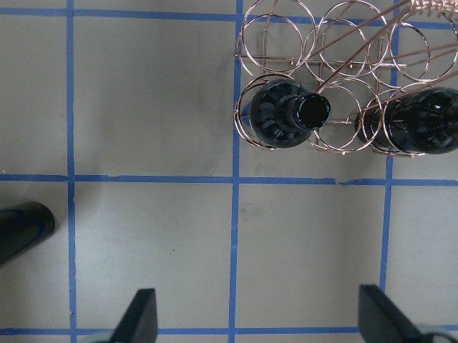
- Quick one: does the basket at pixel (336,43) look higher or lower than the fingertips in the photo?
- higher
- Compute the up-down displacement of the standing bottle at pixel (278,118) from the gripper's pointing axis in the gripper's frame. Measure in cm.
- up: 9.4 cm
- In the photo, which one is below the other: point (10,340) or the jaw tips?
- point (10,340)
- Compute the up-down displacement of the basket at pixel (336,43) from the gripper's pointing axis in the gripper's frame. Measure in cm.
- up: 21.7 cm
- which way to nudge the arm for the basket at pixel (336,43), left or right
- right
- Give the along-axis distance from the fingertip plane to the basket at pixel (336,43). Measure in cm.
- 35.4 cm
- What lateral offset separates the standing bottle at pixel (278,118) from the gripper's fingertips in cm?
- right: 3.0 cm
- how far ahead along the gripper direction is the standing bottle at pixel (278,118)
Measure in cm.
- 14.9 cm
